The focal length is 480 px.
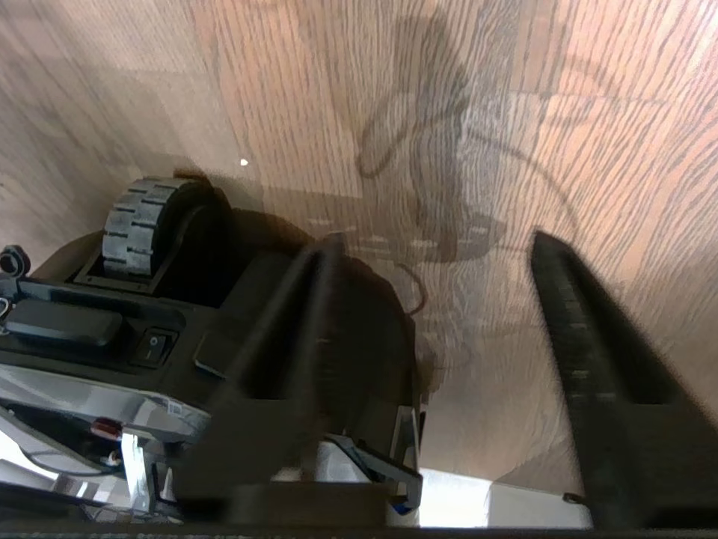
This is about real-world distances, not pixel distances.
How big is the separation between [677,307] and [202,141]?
533mm

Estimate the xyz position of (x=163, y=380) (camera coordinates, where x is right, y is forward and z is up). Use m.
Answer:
(-0.140, 0.360, -0.079)

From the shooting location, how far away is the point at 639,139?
364 millimetres

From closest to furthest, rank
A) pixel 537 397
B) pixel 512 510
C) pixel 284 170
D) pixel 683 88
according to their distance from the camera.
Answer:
pixel 683 88 → pixel 284 170 → pixel 537 397 → pixel 512 510

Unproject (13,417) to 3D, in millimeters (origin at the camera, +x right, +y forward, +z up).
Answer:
(-366, 541, -157)

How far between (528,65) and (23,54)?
0.44 m

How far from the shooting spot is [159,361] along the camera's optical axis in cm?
38.3

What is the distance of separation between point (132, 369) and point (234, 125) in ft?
0.76

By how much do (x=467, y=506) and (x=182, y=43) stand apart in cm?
107.9

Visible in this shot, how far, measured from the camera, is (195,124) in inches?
18.57

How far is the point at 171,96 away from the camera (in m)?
0.45

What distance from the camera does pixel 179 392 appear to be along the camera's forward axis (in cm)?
35.7

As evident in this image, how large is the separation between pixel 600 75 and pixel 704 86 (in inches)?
2.83

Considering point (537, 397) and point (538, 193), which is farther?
point (537, 397)

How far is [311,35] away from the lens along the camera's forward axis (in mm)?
369

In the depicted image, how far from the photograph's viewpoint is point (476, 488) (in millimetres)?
1098

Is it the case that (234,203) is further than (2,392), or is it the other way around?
(234,203)

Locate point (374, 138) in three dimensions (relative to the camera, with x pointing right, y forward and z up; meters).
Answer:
(0.014, 0.430, 0.117)

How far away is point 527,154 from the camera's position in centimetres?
40.1

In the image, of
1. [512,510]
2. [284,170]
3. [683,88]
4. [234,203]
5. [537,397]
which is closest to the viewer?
[683,88]

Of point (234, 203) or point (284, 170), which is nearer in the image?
point (284, 170)

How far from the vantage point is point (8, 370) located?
389mm

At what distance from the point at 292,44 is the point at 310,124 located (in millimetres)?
73
